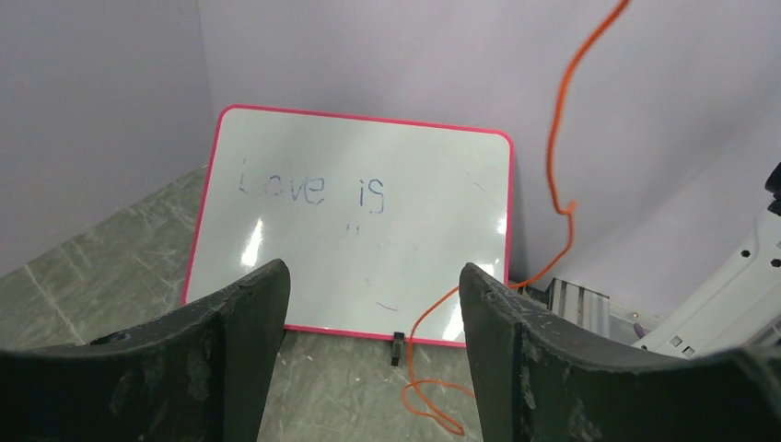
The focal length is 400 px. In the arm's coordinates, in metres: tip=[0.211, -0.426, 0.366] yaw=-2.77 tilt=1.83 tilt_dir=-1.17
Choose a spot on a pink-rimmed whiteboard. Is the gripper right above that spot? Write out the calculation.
Pink-rimmed whiteboard: pixel (362, 197)
Spot straight below the gripper: below the image
Gap right in the image ~ -0.008 m
Gap up in the image ~ 0.346 m
Image right, in the arm's axes = (cos(yaw), sin(yaw)) = (cos(-2.77), sin(-2.77)) = (-0.932, -0.363)
Image up, in the arm's axes = (-sin(yaw), cos(yaw)) = (0.363, -0.932)
Move = gap right * image right + gap up * image up = -0.008 * (-0.932, -0.363) + 0.346 * (0.363, -0.932) = (0.133, -0.320) m
Goal = tip + move = (0.211, -0.426) + (0.133, -0.320) = (0.344, -0.746) m
Distance to move = sqrt(0.133**2 + (-0.320)**2) = 0.347 m
Lined up (within 0.02 m)? 0.347 >= 0.02, so no
